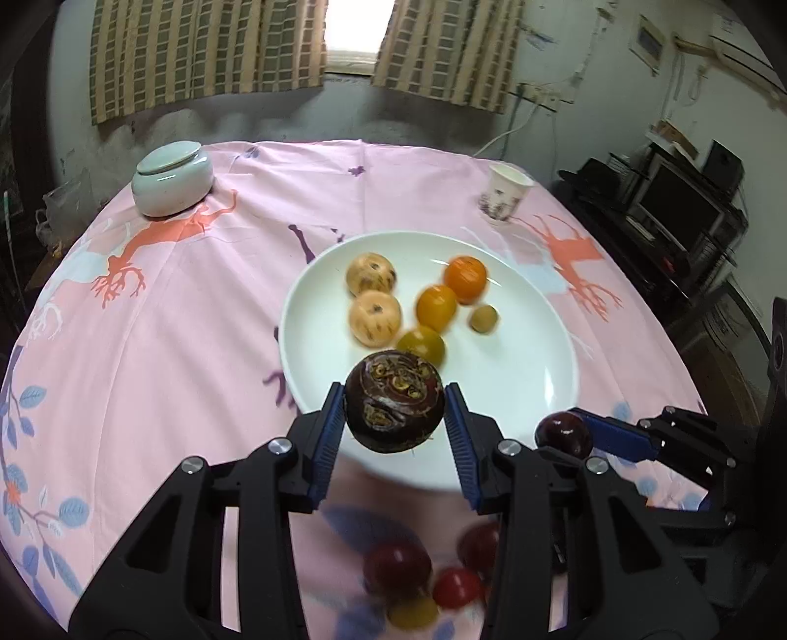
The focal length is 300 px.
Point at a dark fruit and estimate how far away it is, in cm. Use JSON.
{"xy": [394, 399], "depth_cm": 10.6}
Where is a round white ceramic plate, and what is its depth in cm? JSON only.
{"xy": [515, 374], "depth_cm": 25.1}
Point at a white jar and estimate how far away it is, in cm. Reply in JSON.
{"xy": [173, 176], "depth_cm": 29.9}
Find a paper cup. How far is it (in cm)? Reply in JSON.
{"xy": [506, 187], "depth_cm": 38.5}
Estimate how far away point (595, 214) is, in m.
0.969
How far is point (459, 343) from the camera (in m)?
0.264
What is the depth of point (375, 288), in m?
0.255
